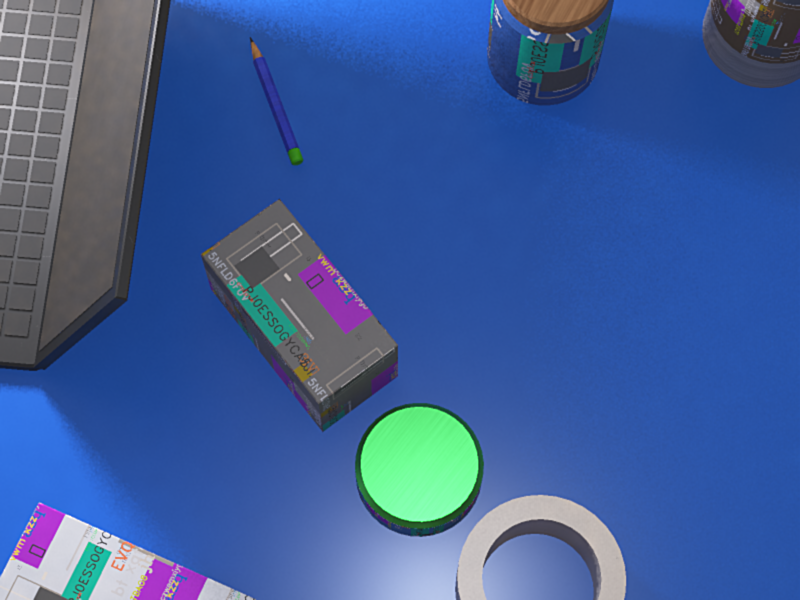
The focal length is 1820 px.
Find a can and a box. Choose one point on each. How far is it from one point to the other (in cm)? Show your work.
Can: at (419, 469), depth: about 119.4 cm
Box: at (301, 314), depth: about 118.8 cm
Gap across the image: about 12.8 cm
Depth gap = 119.4 - 118.8 = 0.6 cm
Total distance = sqrt(gap across the image^2 + depth gap^2) = sqrt(12.8^2 + 0.6^2) = 12.8 cm
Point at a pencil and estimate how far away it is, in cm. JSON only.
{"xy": [276, 106], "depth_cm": 130.6}
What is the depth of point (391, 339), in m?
1.182
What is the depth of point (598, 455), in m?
1.233
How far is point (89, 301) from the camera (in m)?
1.132
